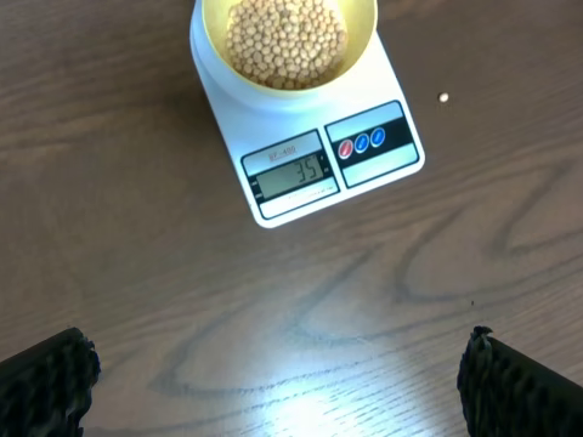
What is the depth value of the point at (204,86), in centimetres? 31.7 cm
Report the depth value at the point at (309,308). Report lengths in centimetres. 32.8 cm
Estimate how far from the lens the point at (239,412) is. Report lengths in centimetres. 31.7 cm
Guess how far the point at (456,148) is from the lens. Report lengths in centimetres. 34.9 cm
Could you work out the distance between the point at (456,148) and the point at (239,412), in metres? 0.289 m
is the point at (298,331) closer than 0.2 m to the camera No
